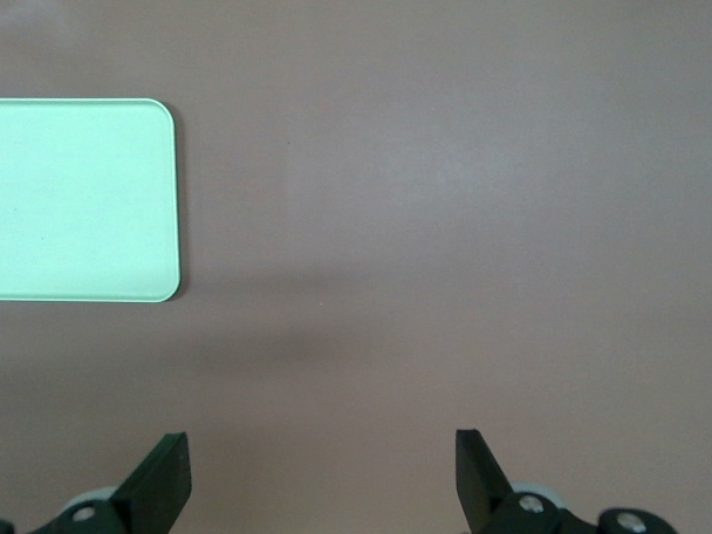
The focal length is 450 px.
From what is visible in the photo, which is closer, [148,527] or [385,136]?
[148,527]

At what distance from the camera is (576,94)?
57.2 centimetres

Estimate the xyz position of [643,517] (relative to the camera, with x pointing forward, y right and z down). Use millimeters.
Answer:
(94, 61, 53)

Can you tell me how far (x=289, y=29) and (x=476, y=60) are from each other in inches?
9.38

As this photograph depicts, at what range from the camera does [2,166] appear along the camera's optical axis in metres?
0.597

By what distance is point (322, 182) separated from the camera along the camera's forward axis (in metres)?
0.594

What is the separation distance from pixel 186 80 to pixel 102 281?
292mm

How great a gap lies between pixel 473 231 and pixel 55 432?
0.657 meters

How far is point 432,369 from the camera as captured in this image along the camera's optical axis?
618mm

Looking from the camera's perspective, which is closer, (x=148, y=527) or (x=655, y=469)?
(x=148, y=527)

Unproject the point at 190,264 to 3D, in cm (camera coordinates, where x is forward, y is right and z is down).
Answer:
(61.1, -22.4, -0.4)

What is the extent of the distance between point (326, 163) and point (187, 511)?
0.537 m

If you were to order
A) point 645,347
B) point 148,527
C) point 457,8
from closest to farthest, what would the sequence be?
point 148,527 → point 457,8 → point 645,347

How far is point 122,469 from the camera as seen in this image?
25.47 inches

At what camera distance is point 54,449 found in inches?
25.46

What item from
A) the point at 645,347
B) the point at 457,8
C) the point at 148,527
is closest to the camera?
the point at 148,527

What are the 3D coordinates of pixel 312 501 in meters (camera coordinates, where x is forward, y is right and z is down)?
(0.644, -0.063, 0.338)

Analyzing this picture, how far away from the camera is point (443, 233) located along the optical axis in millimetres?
597

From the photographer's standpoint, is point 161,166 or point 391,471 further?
point 391,471

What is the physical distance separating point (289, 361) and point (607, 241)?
451 millimetres

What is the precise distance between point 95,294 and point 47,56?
316 mm

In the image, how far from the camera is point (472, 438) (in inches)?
5.36

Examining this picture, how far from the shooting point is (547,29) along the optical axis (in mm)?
565
